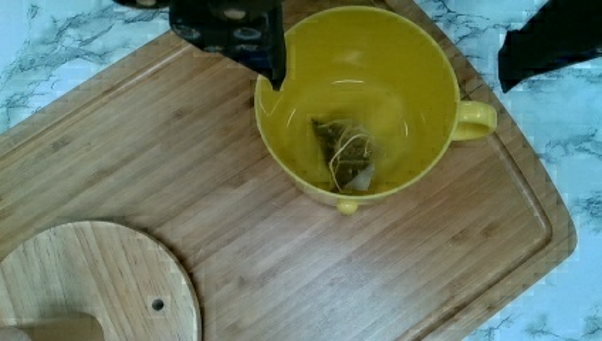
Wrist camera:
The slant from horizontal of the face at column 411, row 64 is 84°.
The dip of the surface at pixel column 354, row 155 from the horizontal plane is 5°.
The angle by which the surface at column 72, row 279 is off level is 4°.
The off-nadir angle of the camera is 12°.
